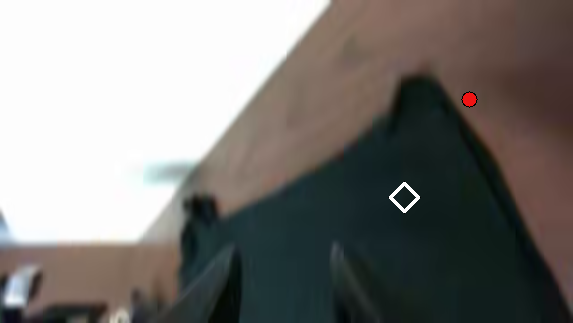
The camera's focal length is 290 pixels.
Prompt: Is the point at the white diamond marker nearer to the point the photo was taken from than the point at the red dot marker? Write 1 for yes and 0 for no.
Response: 0

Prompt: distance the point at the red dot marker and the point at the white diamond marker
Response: Approximately 76 mm

